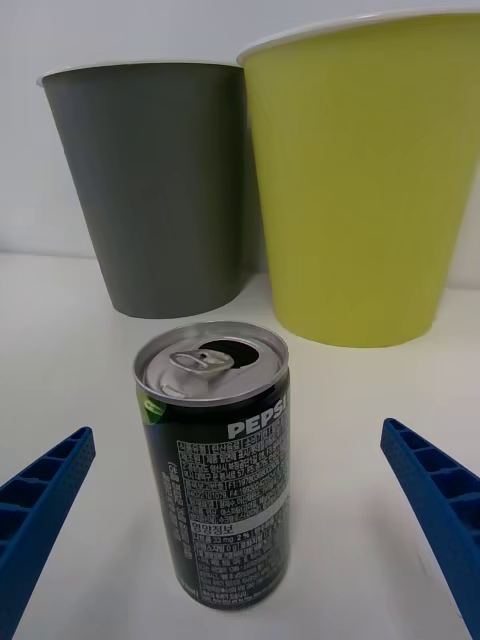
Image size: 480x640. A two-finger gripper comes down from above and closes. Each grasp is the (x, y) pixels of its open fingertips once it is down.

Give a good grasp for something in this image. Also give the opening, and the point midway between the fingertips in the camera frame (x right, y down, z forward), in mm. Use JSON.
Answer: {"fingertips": [[116, 435], [315, 413]], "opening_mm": 74, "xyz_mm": [-7, 38, 145]}

